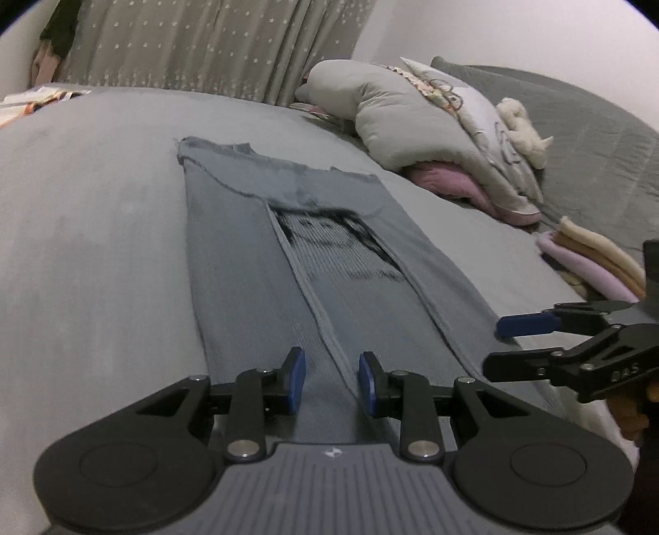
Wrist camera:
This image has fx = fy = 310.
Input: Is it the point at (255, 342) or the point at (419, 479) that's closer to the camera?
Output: point at (419, 479)
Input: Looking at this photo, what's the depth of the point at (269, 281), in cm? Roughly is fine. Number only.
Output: 20
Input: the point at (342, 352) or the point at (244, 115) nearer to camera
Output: point at (342, 352)
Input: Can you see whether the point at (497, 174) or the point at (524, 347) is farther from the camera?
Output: point at (497, 174)
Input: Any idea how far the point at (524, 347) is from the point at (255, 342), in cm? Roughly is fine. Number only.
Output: 25
